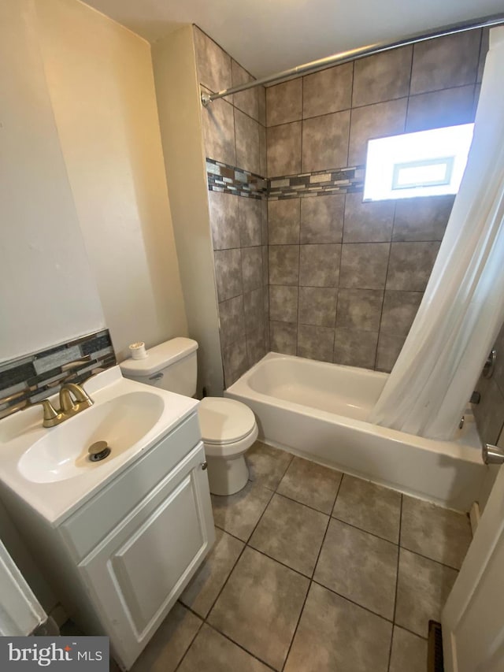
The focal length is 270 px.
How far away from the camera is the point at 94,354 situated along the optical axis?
43.1 inches

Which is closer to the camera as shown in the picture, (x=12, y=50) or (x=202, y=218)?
(x=12, y=50)

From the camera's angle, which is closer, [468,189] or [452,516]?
[468,189]

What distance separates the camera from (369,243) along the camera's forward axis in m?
1.82

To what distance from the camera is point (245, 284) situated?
6.24ft

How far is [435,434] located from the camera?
142cm

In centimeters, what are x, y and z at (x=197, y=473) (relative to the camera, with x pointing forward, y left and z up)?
(103, 21, -52)

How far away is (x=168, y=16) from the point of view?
3.86ft

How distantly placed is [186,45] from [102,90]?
0.45 metres

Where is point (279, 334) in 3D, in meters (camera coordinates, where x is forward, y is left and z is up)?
(2.35, -0.23, 0.01)

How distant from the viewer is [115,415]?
105cm

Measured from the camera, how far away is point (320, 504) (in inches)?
57.6

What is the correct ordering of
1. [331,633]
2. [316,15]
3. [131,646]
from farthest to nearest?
[316,15]
[331,633]
[131,646]

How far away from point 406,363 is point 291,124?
169 centimetres

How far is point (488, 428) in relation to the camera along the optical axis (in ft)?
4.31

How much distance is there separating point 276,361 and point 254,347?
0.86 feet

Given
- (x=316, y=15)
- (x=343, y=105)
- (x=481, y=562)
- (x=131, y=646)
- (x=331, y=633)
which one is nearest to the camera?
(x=481, y=562)

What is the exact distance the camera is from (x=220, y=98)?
4.81 ft

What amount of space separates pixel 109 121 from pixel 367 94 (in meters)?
1.44

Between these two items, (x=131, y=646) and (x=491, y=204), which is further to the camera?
(x=491, y=204)

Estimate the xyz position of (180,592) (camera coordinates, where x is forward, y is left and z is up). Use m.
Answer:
(1.03, 0.27, -0.97)

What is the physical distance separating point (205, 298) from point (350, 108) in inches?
57.0

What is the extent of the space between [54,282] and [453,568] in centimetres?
198
